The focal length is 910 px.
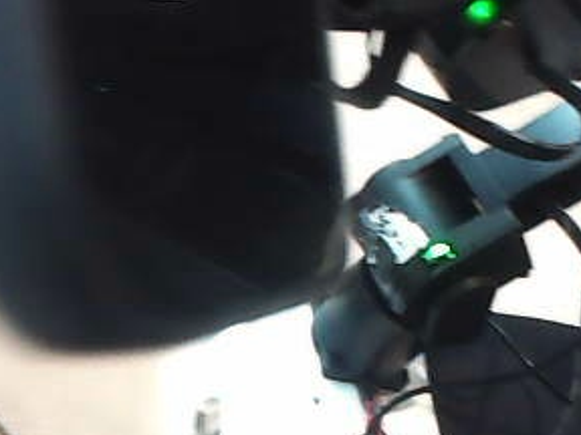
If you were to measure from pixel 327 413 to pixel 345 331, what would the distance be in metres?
0.05

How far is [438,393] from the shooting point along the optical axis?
555mm

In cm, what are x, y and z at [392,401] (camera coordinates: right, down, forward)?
(5.8, 10.5, 52.1)

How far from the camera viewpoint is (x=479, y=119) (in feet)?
1.05

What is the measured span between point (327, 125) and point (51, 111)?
0.242 feet

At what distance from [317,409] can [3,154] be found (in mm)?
469

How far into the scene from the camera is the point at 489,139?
32.5cm

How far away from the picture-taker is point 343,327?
1.647 feet

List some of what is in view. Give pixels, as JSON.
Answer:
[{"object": "phone", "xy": [120, 51]}]

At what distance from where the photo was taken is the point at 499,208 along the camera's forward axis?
43.7cm

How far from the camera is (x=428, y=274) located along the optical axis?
0.44 m

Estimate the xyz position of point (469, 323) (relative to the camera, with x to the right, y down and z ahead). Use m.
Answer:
(0.090, 0.053, 0.461)

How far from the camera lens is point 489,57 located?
1.015 feet

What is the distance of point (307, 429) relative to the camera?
49.5 cm

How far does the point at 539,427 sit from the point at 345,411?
0.14 meters
